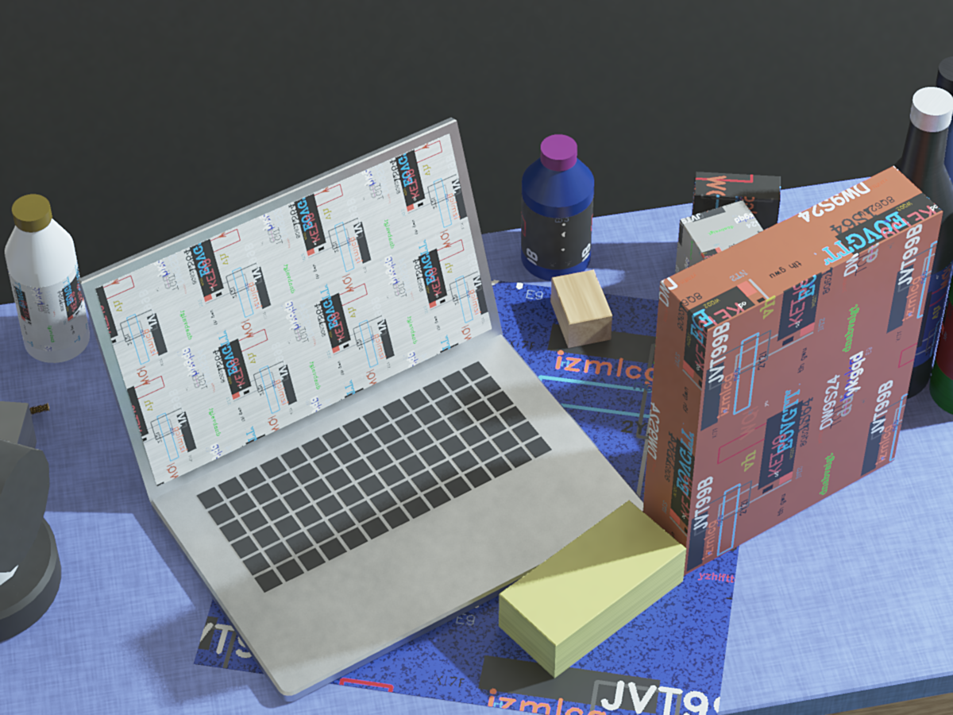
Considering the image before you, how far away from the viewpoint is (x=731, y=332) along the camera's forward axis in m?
1.727

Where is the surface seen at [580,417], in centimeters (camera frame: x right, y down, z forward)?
(8.5, 4.9, 203.1)

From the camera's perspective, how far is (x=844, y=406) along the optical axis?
1892mm

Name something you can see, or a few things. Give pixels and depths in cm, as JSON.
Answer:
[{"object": "bottle", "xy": [557, 211], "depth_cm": 206.6}, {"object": "box", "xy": [786, 365], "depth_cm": 180.1}]

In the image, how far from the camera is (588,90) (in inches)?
97.59

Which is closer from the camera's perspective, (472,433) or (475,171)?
(472,433)

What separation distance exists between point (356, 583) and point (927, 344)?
0.500 metres

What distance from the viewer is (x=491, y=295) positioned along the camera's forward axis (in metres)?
2.054

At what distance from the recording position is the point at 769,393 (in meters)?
1.814

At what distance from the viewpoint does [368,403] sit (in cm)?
202.5

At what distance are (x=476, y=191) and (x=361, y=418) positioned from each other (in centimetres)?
59.0

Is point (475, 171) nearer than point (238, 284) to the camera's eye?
No

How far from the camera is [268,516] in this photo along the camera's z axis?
6.398 feet

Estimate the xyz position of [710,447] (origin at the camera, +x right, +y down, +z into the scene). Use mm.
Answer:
(171, 66, 1817)

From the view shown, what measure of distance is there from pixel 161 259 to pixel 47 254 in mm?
147

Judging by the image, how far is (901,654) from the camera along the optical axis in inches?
73.92

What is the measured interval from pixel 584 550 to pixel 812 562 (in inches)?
7.34

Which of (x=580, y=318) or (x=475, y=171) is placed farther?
(x=475, y=171)
